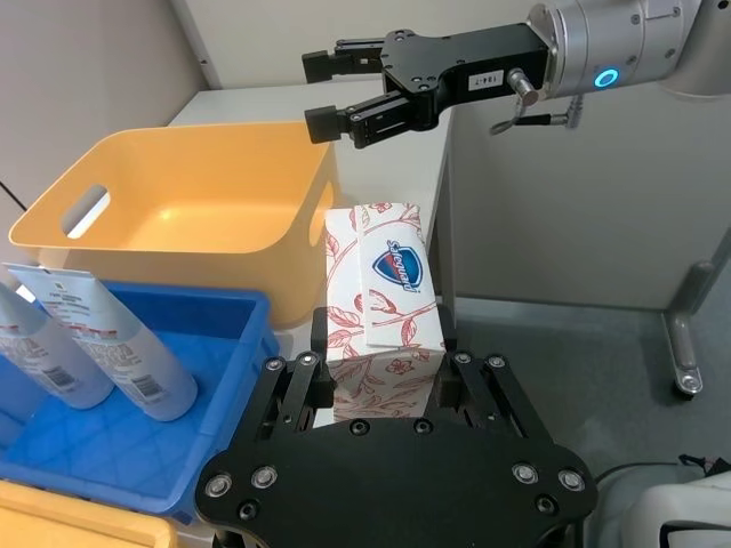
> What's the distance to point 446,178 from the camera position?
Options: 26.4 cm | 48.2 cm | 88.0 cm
88.0 cm
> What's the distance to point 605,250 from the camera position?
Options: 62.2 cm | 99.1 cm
99.1 cm
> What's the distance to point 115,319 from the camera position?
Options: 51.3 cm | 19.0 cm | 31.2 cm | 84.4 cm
31.2 cm
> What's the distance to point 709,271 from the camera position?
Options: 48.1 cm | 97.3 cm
97.3 cm
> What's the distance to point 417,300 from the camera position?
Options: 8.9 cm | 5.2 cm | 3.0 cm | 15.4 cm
15.4 cm
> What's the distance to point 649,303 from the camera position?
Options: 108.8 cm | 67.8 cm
108.8 cm
